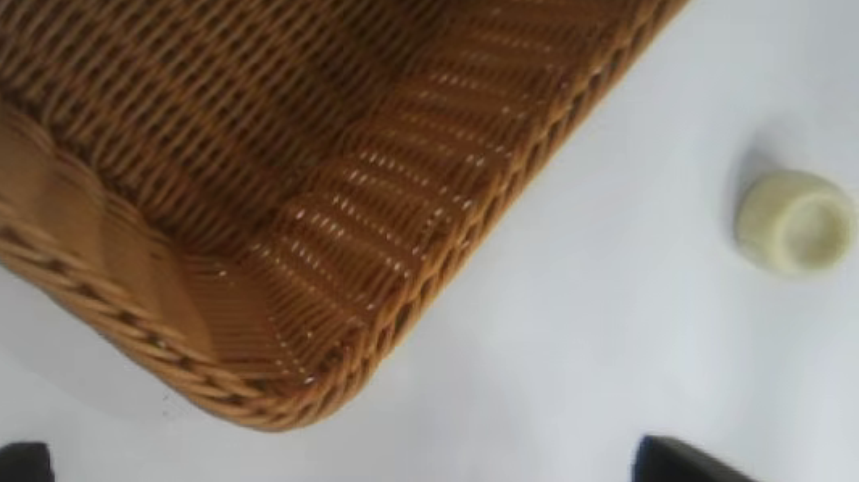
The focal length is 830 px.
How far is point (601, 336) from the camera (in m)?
0.449
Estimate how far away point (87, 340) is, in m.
0.320
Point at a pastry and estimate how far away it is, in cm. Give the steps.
Pixel: (795, 223)
Endpoints: (796, 171), (796, 274)
Size in pixels = 274 - 171 = 103 px
Real size ~ 5.7 cm
Distance from the camera = focal length * real size / size in pixels = 830 * 5.7 / 103 = 45.9 cm
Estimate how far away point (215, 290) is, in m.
0.303
